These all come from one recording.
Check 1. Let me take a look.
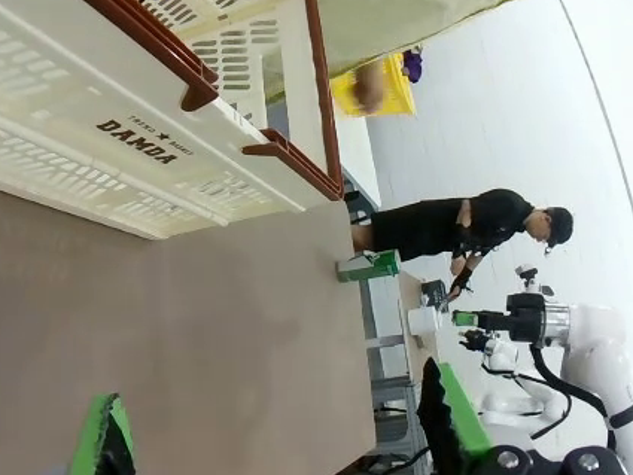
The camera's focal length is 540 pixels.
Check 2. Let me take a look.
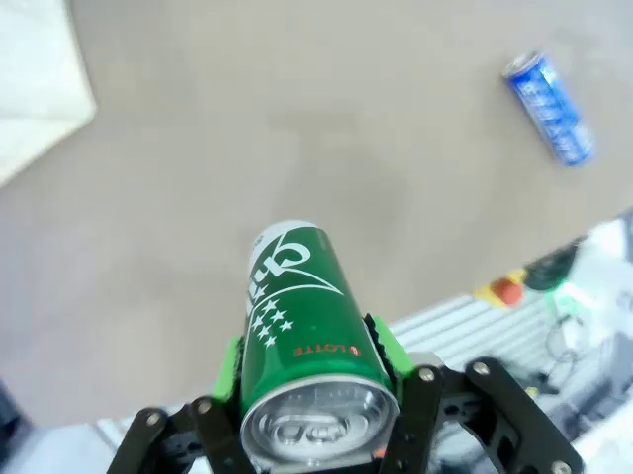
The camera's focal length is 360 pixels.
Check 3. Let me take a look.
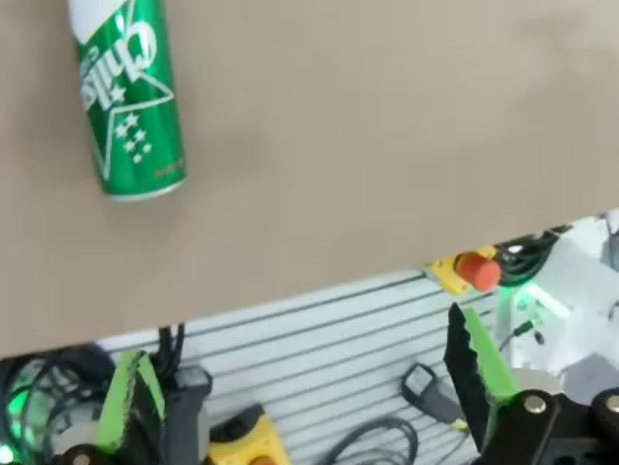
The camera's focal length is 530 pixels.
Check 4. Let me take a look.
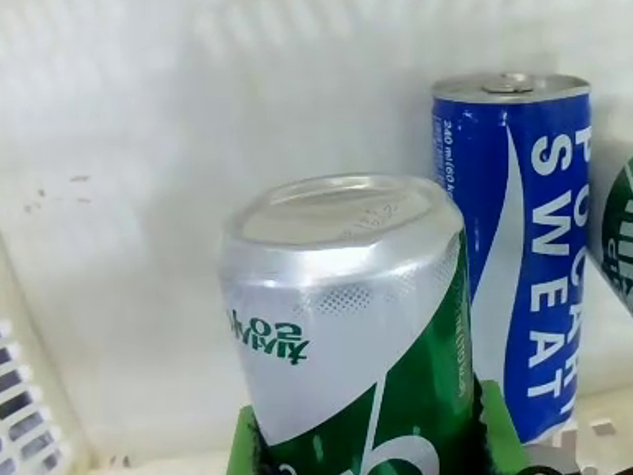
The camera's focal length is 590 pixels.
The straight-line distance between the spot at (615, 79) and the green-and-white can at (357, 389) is 164 mm.
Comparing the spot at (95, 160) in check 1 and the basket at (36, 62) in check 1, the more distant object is the spot at (95, 160) in check 1.
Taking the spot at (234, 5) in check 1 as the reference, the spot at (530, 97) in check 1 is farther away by 3938 mm.
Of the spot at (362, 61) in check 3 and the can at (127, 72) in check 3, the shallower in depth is the can at (127, 72) in check 3.
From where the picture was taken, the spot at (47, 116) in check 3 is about 287 mm away.
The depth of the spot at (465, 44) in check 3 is 390 mm.
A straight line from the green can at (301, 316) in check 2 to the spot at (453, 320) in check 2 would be 529 mm long.
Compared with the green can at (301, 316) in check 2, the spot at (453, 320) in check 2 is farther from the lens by 457 mm.
